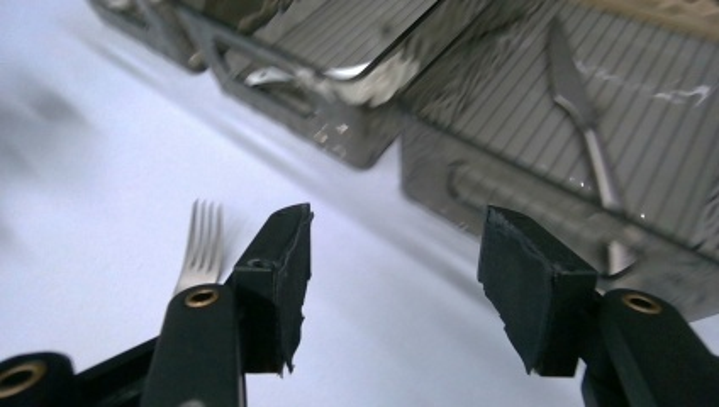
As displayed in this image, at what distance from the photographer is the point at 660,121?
0.240 metres

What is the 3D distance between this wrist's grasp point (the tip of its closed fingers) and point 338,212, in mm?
118

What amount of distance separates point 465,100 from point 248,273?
0.221 metres

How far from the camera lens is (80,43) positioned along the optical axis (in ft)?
1.152

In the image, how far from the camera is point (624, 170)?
224mm

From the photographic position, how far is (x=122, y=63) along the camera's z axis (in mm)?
329

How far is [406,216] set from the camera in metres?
0.223

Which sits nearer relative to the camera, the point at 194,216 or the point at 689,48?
the point at 194,216

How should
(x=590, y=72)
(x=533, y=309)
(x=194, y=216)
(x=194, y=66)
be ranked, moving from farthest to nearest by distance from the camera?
(x=194, y=66), (x=590, y=72), (x=194, y=216), (x=533, y=309)

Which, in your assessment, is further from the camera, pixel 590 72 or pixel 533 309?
pixel 590 72

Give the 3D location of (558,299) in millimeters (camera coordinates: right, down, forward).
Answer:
(38, 18, 69)

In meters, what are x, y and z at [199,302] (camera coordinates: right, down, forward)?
(-0.028, 0.018, 0.065)

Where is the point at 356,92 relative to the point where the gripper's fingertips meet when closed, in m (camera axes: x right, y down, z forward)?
(-0.010, -0.062, 0.073)

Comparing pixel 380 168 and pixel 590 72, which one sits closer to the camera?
pixel 380 168

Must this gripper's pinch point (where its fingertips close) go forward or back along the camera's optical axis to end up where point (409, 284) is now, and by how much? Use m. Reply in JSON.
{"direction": "forward", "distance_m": 0.089}

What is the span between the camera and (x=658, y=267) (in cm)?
13.6

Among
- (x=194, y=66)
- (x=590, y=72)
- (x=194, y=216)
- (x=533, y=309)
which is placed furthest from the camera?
(x=194, y=66)

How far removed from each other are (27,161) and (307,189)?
225mm

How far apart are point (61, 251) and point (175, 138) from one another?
0.104 m

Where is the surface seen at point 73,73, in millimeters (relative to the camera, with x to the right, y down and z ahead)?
(-256, -116, 328)

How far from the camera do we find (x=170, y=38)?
28.3 cm

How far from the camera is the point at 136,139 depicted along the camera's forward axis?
27.9 centimetres

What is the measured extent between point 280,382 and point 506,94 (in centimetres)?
23.5

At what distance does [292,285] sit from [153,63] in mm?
327

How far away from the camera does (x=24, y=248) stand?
0.240 m

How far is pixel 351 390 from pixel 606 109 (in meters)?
0.242

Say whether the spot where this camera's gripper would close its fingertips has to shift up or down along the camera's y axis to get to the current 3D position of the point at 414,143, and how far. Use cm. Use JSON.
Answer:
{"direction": "up", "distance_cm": 3.6}
